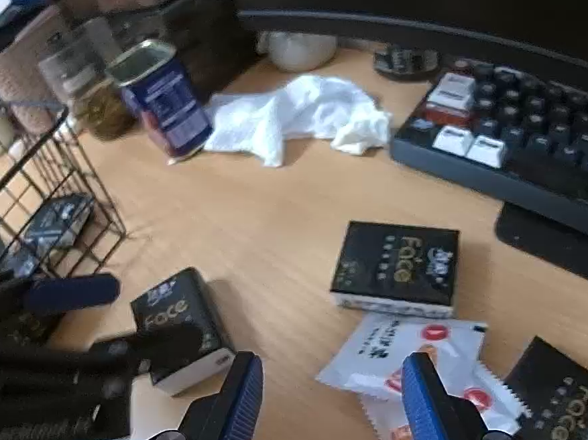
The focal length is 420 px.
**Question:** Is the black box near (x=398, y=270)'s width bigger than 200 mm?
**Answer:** nope

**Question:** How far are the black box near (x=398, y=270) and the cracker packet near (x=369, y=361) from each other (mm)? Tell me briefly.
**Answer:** About 51 mm, straight-line.

